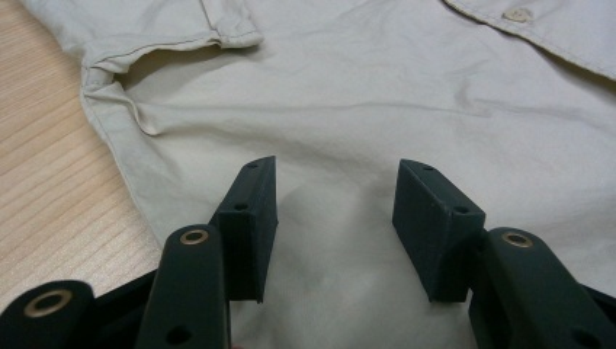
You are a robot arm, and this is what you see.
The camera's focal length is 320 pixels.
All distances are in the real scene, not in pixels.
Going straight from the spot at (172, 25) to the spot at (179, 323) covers 0.148 m.
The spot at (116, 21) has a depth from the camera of 0.151 m.
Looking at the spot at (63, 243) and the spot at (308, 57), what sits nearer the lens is the spot at (63, 243).
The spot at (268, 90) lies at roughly 0.137 m from the camera.
